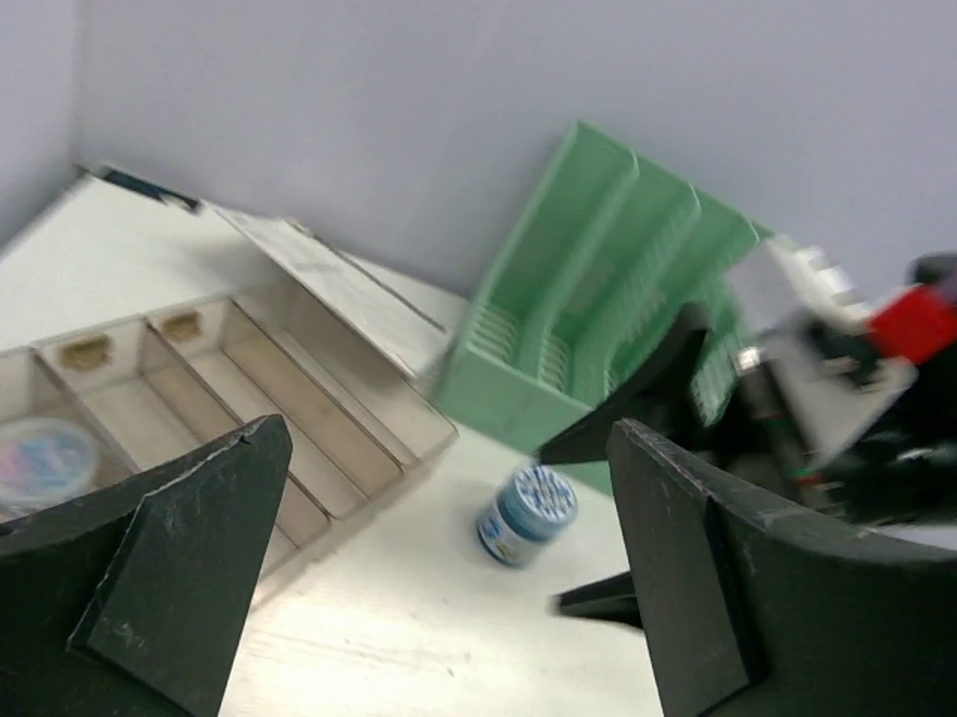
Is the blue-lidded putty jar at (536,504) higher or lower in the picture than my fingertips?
The blue-lidded putty jar at (536,504) is lower in the picture.
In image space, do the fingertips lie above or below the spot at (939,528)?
The fingertips appear above the spot at (939,528) in the frame.
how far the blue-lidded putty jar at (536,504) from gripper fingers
The fingertips are 0.361 m from the blue-lidded putty jar at (536,504).
